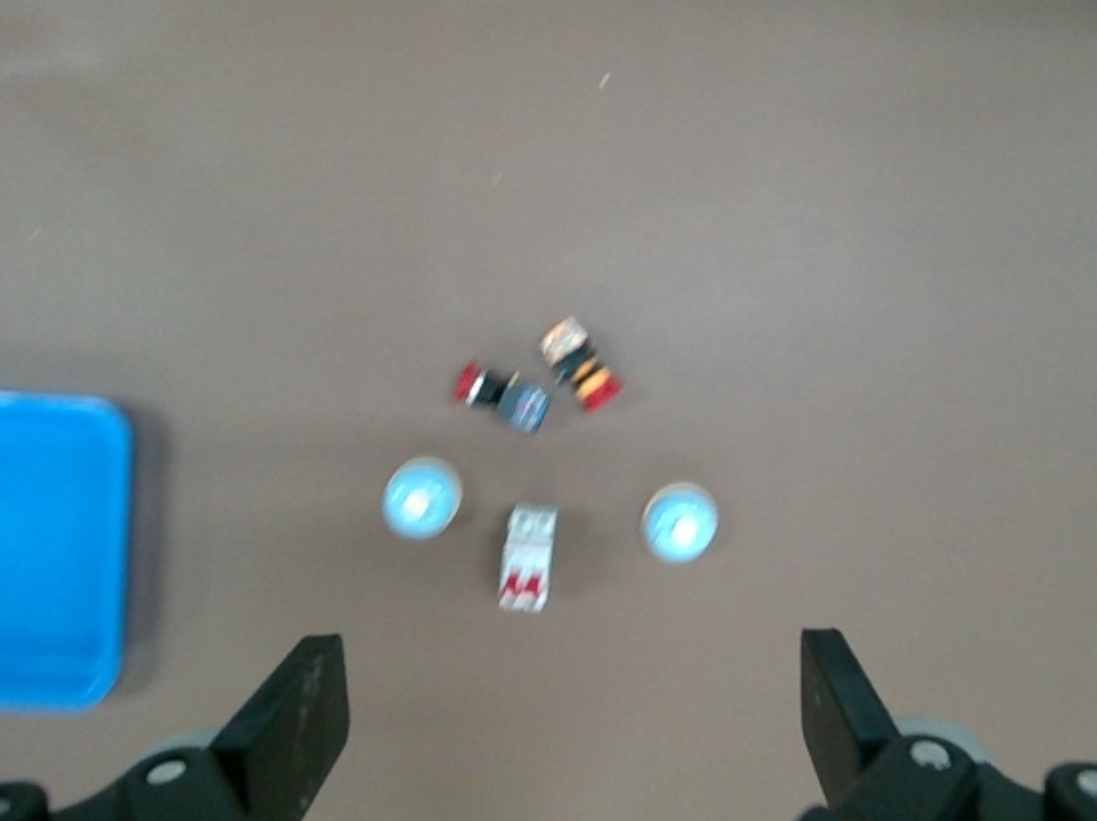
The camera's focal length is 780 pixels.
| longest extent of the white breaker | 8 cm |
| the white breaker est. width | 4 cm |
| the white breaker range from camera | 63 cm |
